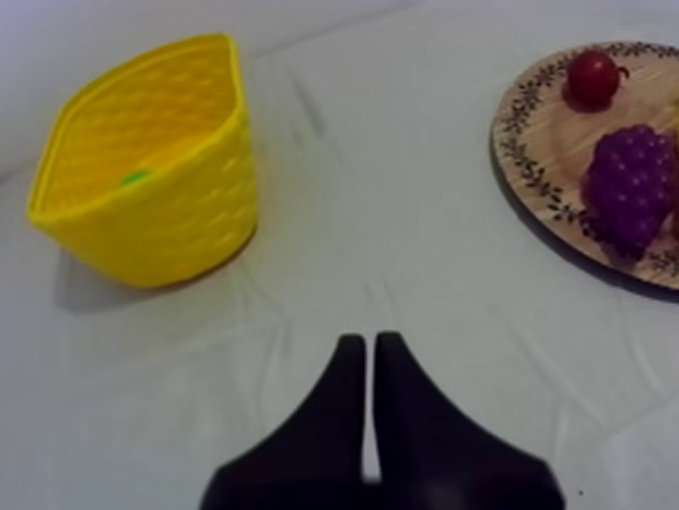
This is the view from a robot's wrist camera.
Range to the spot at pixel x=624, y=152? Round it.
About 13 in
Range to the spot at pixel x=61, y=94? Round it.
About 24 in
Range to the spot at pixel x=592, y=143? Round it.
About 16 in
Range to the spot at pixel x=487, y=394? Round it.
About 12 in
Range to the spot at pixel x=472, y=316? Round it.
About 13 in
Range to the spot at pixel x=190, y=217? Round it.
About 15 in
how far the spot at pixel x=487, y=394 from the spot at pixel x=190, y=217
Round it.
About 9 in
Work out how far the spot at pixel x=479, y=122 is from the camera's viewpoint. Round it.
About 19 in
